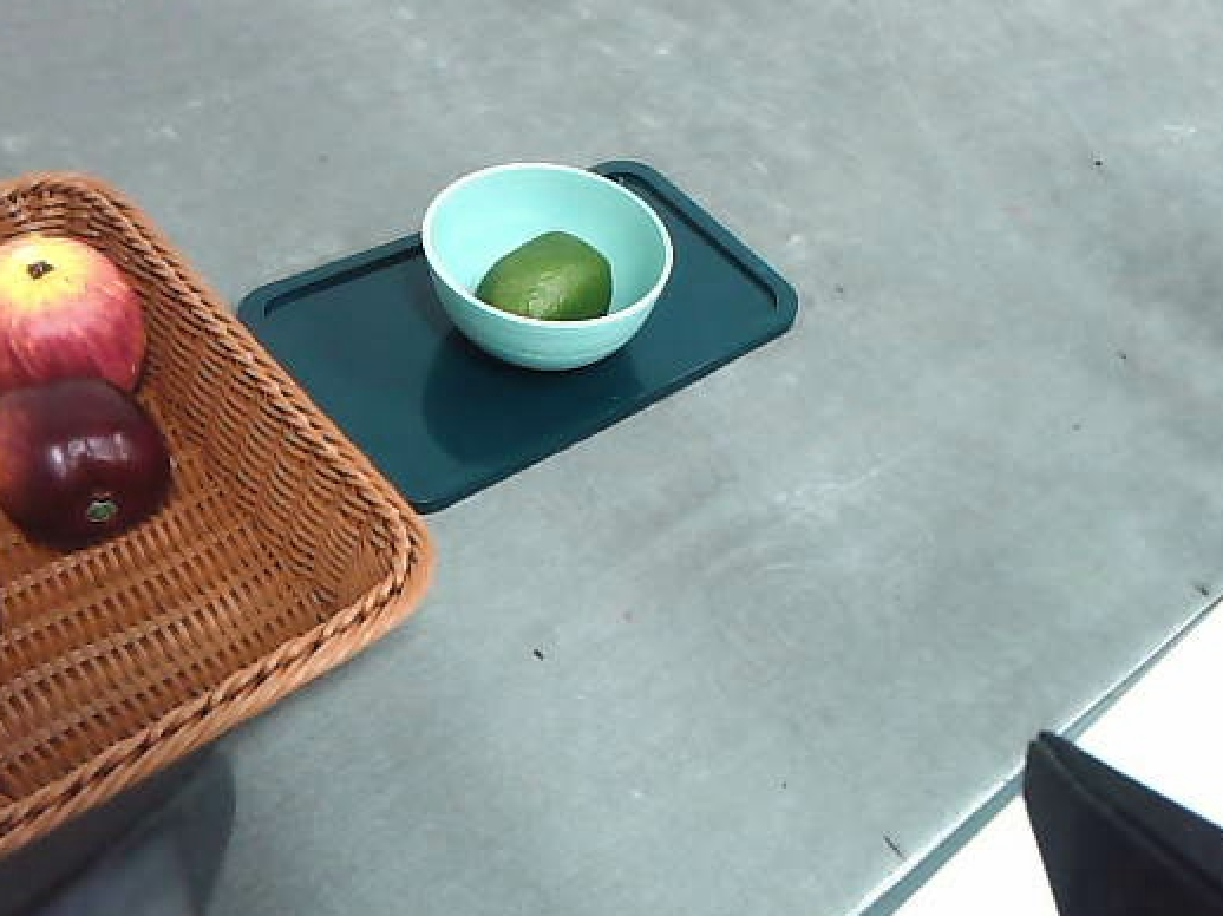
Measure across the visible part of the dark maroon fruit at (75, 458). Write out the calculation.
Actual span: about 6.1 cm
Opposite edges: (46, 385), (107, 536)
Span in pixels = sqrt((107 - 46)^2 + (536 - 385)^2) = 163 px
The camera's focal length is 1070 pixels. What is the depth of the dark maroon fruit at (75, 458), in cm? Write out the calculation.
Distance = focal length * actual span / span in pixels = 1070 * 6.1 / 163 = 40.0 cm
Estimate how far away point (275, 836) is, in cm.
38.2
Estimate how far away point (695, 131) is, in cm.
69.7
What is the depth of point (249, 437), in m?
0.443
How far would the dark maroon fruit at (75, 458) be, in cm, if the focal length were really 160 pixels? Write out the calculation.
Distance = focal length * actual span / span in pixels = 160 * 6.1 / 163 = 6.0 cm
